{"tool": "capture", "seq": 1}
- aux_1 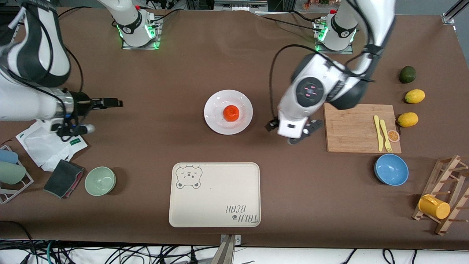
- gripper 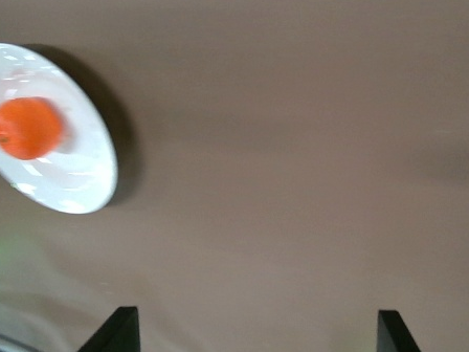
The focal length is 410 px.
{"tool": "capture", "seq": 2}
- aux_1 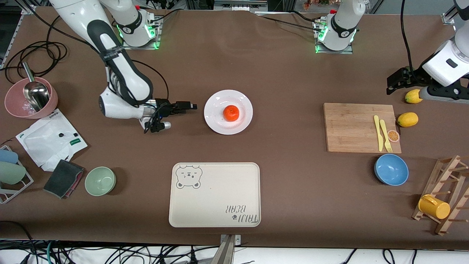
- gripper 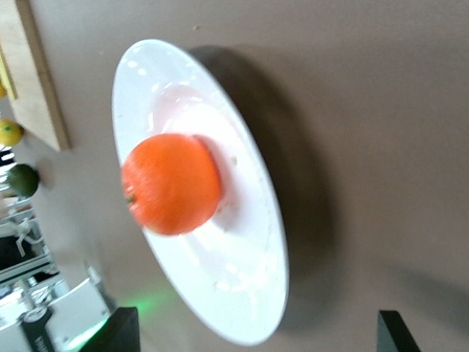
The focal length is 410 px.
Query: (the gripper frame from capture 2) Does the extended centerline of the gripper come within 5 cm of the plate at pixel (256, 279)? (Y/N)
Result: Y
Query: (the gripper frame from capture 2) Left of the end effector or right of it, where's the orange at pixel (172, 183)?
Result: Left
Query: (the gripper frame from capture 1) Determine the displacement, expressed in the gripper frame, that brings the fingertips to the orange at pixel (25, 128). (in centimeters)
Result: 28.4 cm left, then 7.4 cm up, then 30.4 cm forward
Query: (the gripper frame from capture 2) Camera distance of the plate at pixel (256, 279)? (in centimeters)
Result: 26.2 cm
